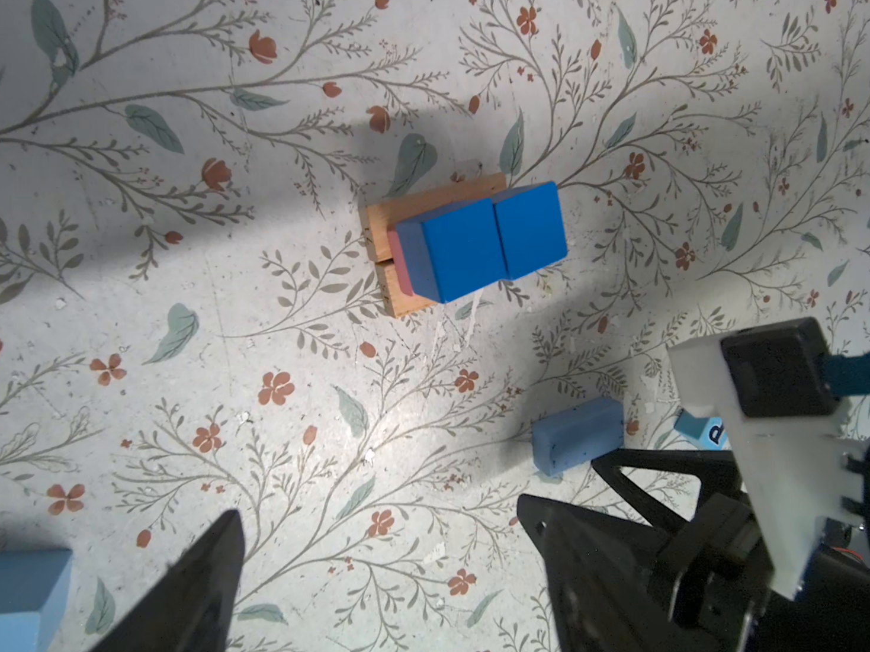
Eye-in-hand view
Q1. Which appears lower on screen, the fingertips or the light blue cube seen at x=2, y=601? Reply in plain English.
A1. The light blue cube seen at x=2, y=601 is lower in the photo.

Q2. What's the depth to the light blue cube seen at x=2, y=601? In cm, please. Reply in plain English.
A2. About 14.6cm.

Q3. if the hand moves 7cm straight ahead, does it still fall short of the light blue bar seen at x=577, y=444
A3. Yes

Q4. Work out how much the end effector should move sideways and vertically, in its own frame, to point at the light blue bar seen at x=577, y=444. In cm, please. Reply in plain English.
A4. The gripper should go 11.6cm right and 9.5cm down.

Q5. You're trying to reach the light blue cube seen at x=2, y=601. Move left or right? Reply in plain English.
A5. Easy: left.

